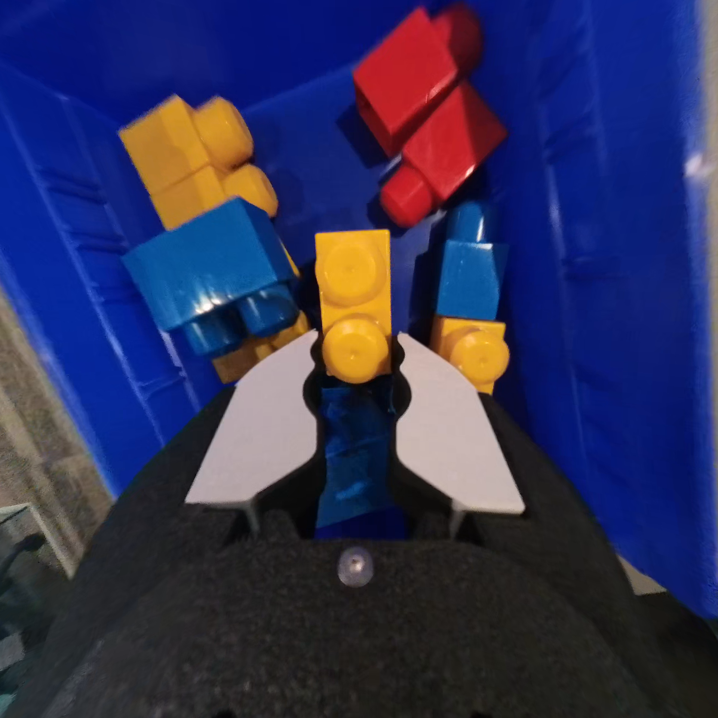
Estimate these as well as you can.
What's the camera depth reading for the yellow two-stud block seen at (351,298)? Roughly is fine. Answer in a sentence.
I'd estimate 119 millimeters.
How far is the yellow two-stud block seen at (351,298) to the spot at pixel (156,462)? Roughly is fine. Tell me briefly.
Just about 81 millimeters.
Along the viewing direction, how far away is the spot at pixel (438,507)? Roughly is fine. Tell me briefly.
Depth: 66 millimeters.
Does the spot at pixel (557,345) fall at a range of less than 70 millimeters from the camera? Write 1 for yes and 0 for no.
0
